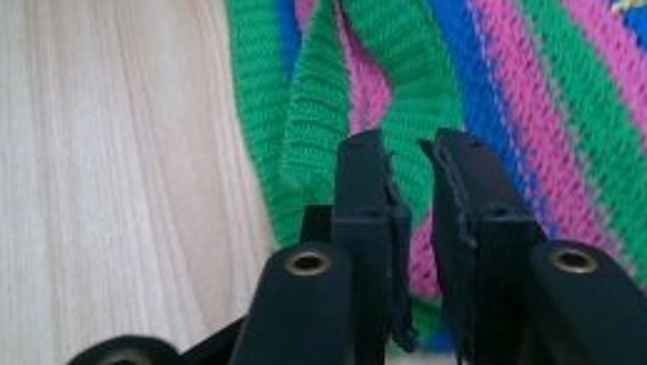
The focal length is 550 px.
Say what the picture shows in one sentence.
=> A black gripper is positioned over a striped green, pink and blue knitted item on a light wooden surface.
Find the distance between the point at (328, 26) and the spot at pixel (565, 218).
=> Approx. 3.4 in.
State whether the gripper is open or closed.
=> Partly open.
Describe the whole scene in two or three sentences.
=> A knitted item with green, pink and blue stripes lies on a light wood-grain surface. Its ribbed green edging forms a folded loop near the top center. A black two-fingered gripper reaches in from the bottom, with its fingers over the green and pink fabric.
